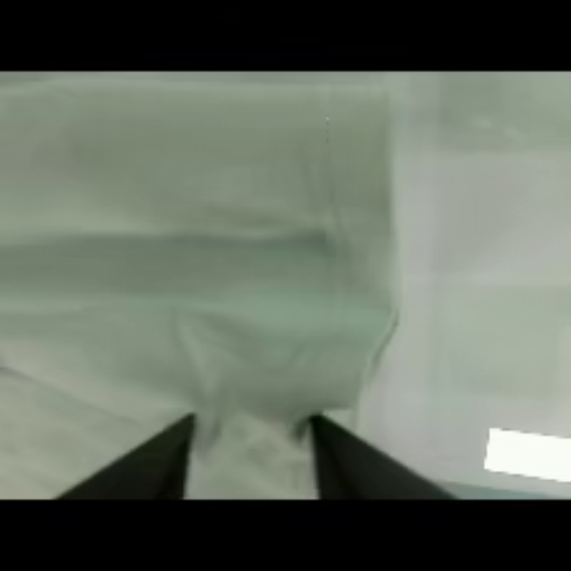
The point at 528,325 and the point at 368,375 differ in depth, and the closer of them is the point at 528,325.
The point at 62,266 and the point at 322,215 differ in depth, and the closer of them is the point at 322,215.
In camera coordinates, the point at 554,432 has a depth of 201 mm.
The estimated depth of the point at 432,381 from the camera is 205 mm.
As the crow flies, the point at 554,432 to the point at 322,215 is 109 mm.
